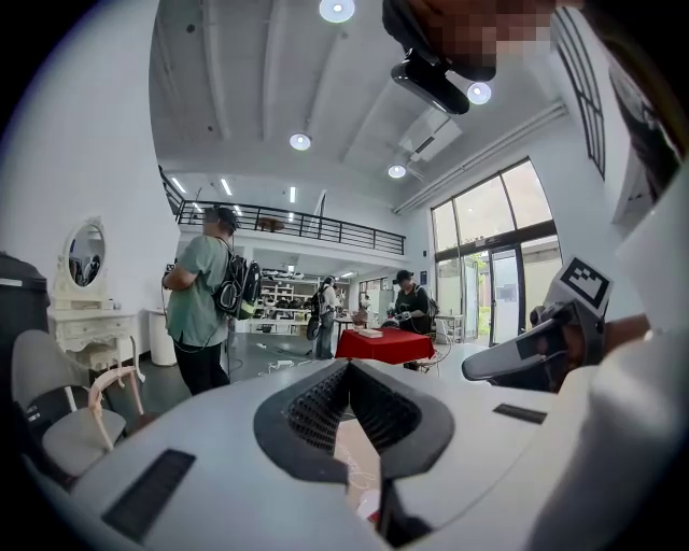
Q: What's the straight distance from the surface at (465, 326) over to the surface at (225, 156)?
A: ~890.3 centimetres
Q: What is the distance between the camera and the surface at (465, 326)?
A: ~376.4 centimetres
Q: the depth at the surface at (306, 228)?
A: ~480.3 centimetres
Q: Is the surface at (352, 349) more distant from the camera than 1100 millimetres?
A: Yes
